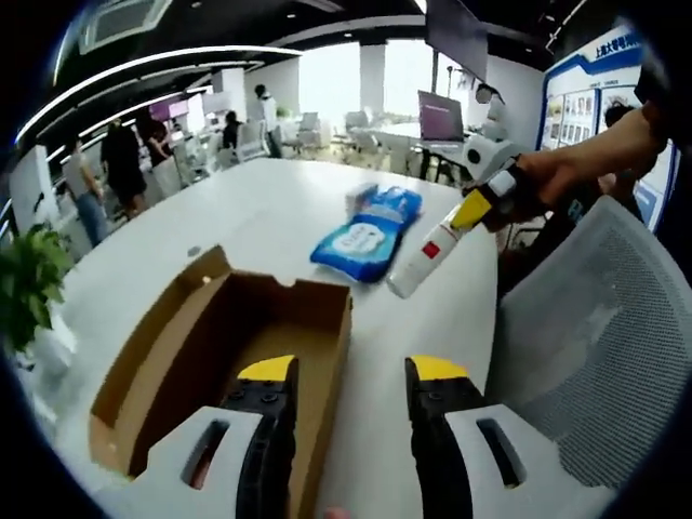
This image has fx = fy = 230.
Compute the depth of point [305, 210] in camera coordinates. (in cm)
Depth: 57.5 centimetres.
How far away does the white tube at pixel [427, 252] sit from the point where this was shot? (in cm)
The camera is 21.1 centimetres from the white tube at pixel [427, 252].
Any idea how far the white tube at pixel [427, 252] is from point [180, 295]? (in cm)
roughly 37.3 centimetres
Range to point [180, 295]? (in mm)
I'd say 295 millimetres.
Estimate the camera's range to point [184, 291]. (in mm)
305 millimetres or so.
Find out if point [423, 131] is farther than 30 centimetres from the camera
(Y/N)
Y
